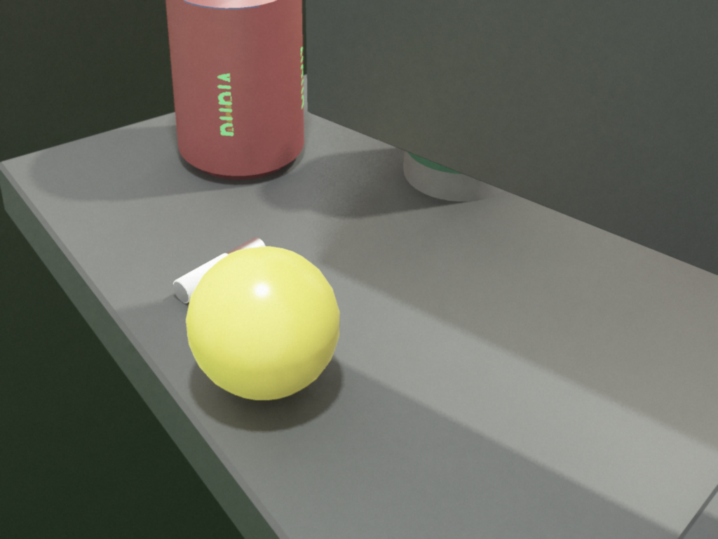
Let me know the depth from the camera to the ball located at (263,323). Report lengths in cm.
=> 45.3
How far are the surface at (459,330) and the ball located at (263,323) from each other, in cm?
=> 10.2
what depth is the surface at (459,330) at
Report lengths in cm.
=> 52.4
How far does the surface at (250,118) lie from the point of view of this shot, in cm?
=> 58.6
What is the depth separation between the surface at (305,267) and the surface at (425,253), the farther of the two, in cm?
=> 9.5
